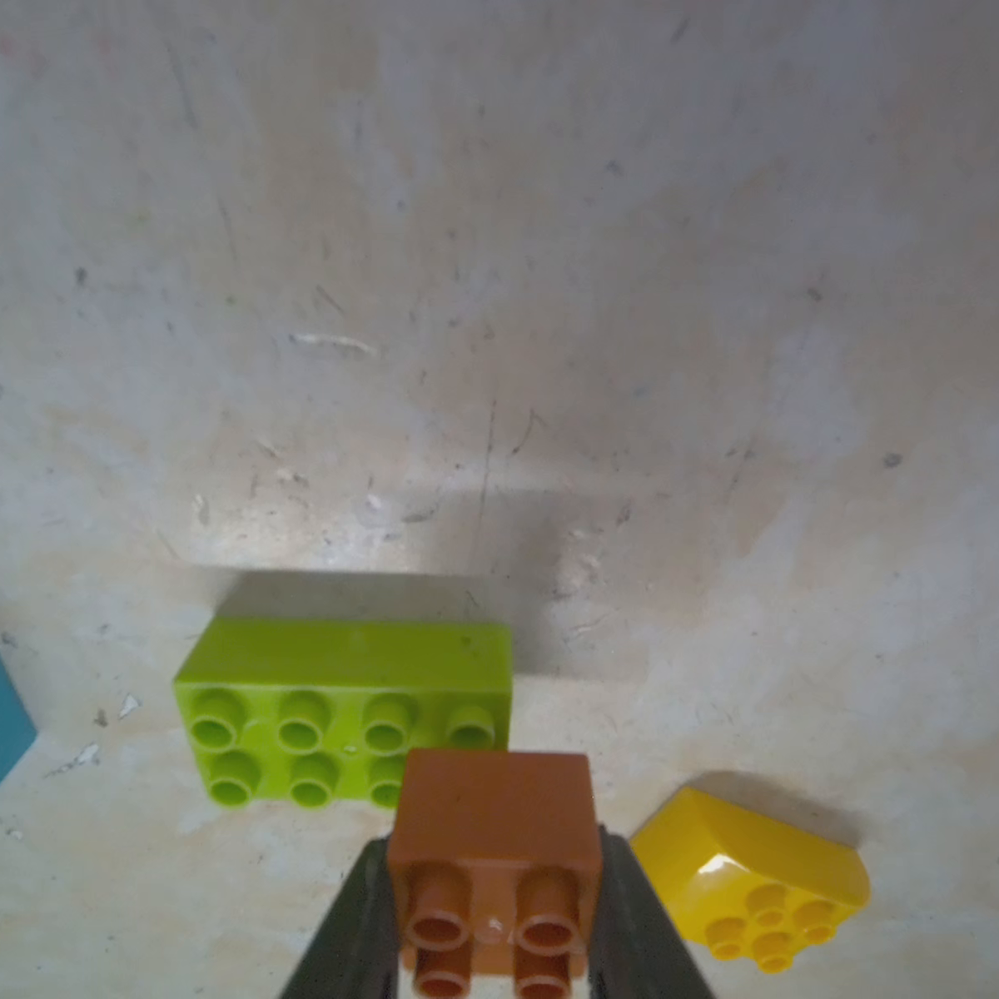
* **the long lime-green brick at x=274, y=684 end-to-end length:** 2.5 in
